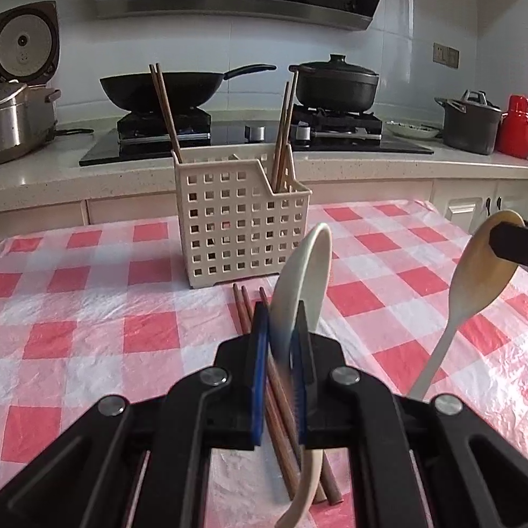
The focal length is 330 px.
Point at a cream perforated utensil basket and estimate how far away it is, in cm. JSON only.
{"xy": [240, 228], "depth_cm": 36.4}
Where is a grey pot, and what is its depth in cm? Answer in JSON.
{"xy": [469, 121], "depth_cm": 86.8}
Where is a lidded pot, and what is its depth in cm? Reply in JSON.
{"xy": [337, 87], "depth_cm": 77.3}
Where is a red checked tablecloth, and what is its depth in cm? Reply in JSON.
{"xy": [77, 334], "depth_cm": 28.2}
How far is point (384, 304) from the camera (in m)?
0.367
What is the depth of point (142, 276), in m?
0.390
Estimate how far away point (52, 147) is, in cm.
69.3
